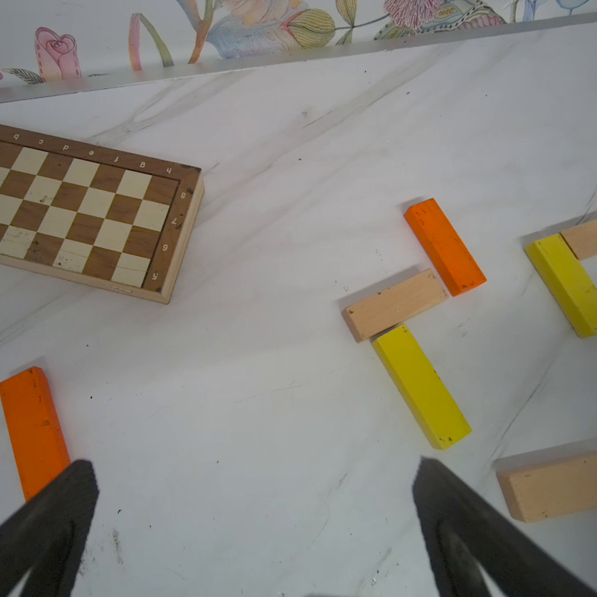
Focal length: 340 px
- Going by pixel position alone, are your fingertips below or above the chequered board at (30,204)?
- The fingertips appear below the chequered board at (30,204) in the image.
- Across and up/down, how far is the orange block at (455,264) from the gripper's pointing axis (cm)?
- The gripper should go 17.9 cm right and 2.9 cm down.
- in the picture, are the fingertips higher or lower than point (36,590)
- In the picture, the fingertips appear higher than point (36,590).
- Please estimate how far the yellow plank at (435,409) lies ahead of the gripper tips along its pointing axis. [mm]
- 130 mm in the pointing direction.
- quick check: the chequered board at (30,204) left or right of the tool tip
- Left.
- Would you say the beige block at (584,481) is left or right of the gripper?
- From what I can see, right.
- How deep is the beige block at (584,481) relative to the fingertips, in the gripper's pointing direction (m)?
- Approximately 0.097 m.
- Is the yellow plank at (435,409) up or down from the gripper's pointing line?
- To aim directly at the yellow plank at (435,409), the end effector must shift, in its own frame, down.
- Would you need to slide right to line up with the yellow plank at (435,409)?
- Yes.
